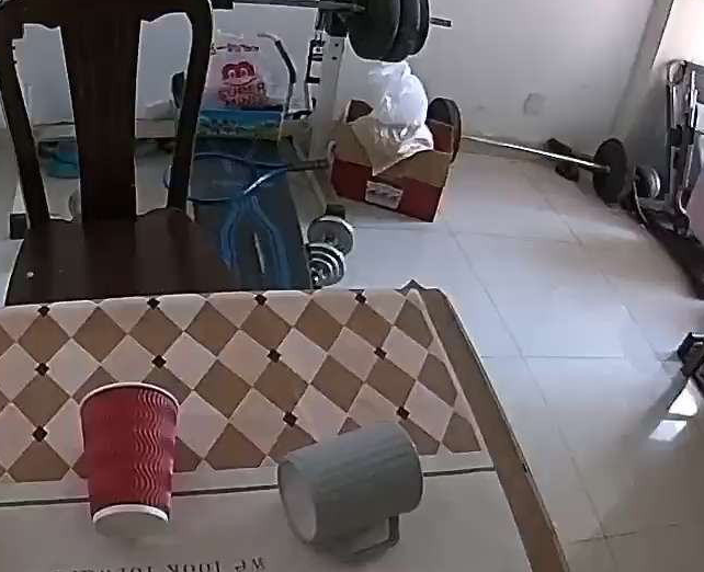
- What's the difference between how far the spot at pixel (399, 138) is and how far the spot at pixel (654, 484) is from the camera, in meters? Leave out the unit.
= 0.50
- I need to know: is the spot at pixel (11, 259) over 0.9 m from the camera? (Y/N)
= Y.
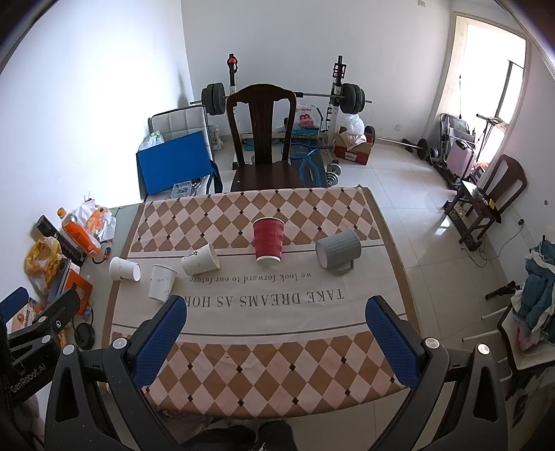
- I need to know: is the spot at pixel (168, 326) over 0.04 m from the camera? (Y/N)
= Y.
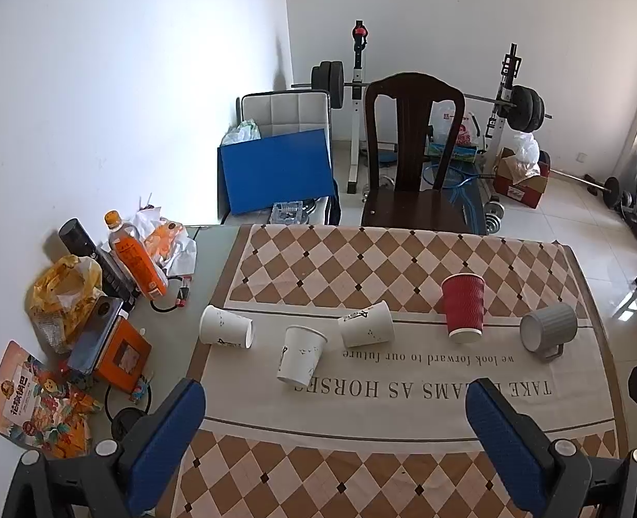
- I need to know: is the spot at pixel (412, 271) over 0.4 m from the camera? (Y/N)
= Y.
